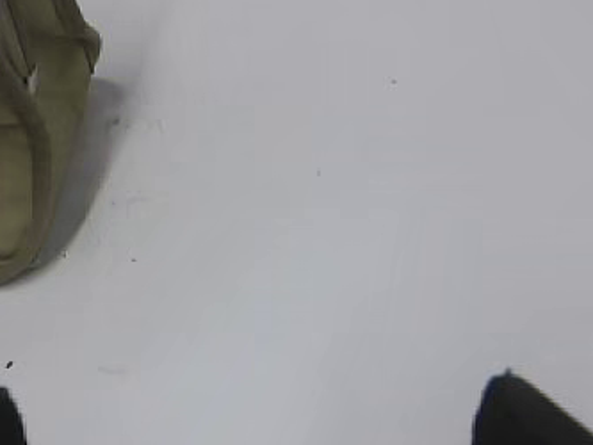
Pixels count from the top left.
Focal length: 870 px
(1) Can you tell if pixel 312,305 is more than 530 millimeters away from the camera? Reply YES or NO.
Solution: NO
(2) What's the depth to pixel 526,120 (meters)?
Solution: About 0.470 meters
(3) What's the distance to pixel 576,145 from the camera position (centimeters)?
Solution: About 45.8 centimeters
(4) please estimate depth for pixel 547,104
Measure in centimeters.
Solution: About 47.7 centimeters
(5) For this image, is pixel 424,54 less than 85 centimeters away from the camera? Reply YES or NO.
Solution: YES
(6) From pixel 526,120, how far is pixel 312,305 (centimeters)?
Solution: About 16.0 centimeters
